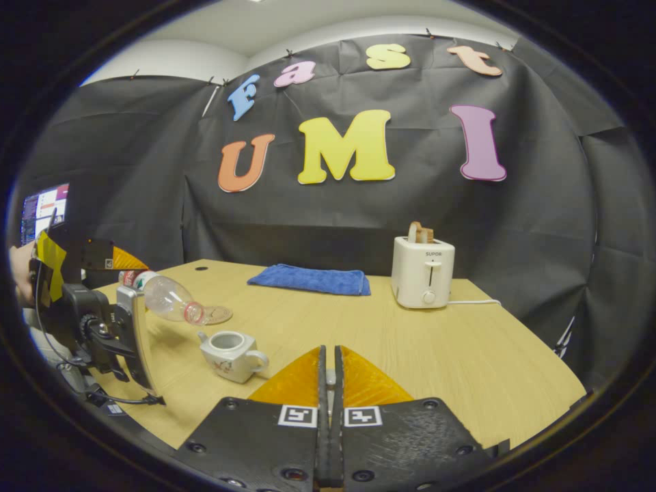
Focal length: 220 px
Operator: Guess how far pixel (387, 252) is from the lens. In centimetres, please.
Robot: 67.5 cm
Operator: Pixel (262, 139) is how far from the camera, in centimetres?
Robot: 84.2 cm
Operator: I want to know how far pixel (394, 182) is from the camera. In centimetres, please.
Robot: 62.5 cm
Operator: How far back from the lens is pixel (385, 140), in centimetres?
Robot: 61.5 cm
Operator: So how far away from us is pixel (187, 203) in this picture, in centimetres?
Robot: 98.9 cm
